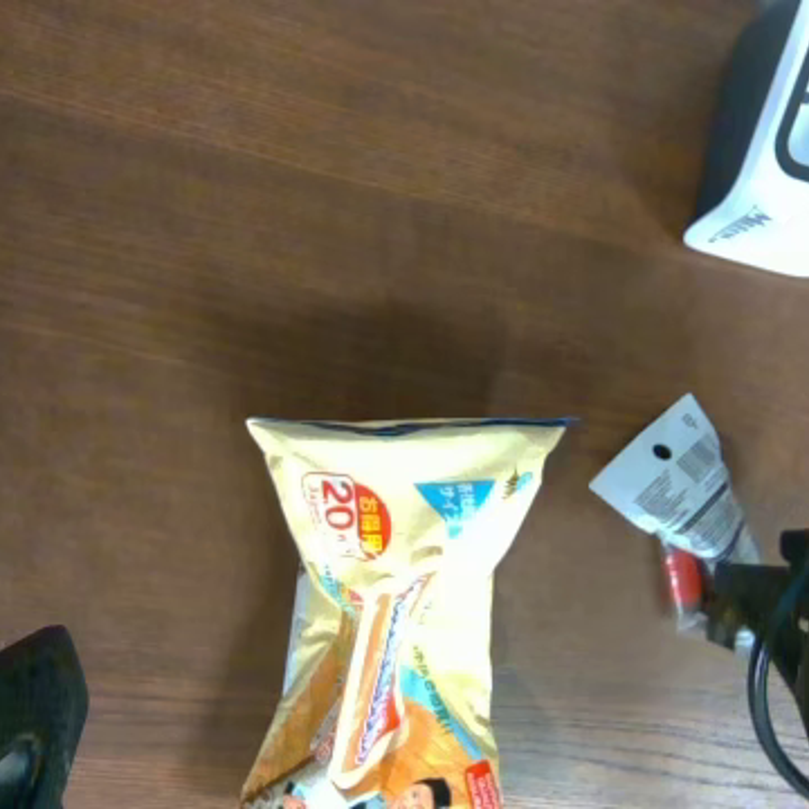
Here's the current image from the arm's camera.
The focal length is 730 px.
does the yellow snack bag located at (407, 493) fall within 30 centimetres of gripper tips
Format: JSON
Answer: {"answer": true}
